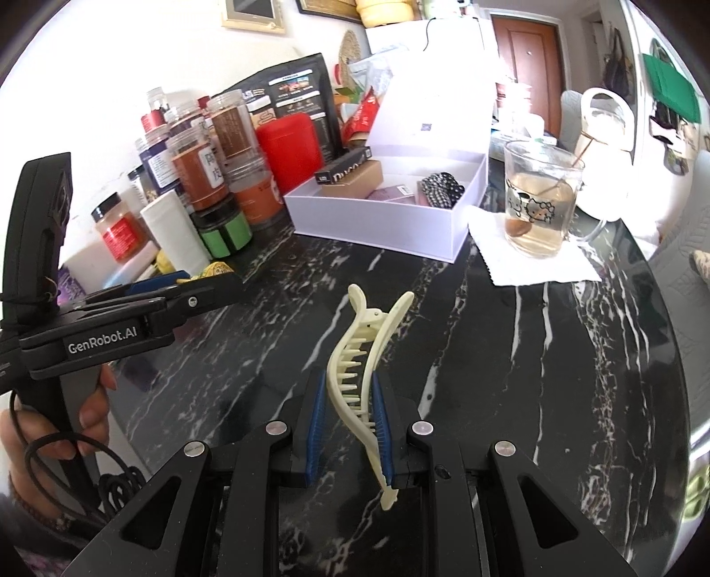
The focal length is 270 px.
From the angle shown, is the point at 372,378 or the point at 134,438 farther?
the point at 134,438

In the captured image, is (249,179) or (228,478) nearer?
(228,478)

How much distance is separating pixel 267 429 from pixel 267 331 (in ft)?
0.60

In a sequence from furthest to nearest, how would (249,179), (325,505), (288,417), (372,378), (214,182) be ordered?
(249,179) > (214,182) > (325,505) > (372,378) > (288,417)

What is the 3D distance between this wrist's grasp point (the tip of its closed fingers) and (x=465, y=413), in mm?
87

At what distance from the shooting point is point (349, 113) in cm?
58.3

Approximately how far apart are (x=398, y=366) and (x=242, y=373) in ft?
0.43

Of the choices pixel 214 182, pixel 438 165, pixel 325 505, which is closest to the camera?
pixel 325 505

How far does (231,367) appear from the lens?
22.6 centimetres

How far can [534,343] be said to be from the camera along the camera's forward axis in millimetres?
176

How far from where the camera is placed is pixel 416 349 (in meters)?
0.20

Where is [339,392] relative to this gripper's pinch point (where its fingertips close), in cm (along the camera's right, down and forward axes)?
(-0.5, 0.1, -1.8)

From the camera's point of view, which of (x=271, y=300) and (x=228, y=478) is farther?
(x=271, y=300)

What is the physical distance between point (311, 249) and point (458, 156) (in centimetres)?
27.8

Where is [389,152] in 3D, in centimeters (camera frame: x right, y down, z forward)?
(7.1, -26.6, 42.6)

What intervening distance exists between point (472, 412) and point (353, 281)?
0.549ft

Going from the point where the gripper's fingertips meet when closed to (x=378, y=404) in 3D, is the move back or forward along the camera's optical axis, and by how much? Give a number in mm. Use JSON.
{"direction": "back", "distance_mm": 37}

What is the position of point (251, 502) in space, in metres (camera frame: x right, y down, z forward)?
(-0.022, 0.044, 0.046)

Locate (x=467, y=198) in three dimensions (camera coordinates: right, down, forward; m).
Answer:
(0.126, -0.112, 0.257)

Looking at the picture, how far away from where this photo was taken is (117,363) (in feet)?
0.87

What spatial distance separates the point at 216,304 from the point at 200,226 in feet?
0.87

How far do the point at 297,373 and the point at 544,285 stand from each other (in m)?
0.24

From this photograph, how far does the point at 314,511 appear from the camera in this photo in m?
0.13

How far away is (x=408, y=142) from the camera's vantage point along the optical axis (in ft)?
1.31

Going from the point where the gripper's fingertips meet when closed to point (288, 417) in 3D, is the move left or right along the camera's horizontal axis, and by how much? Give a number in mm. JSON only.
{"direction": "left", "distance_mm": 21}

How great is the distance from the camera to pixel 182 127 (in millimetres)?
286

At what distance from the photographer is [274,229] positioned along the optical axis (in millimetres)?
399
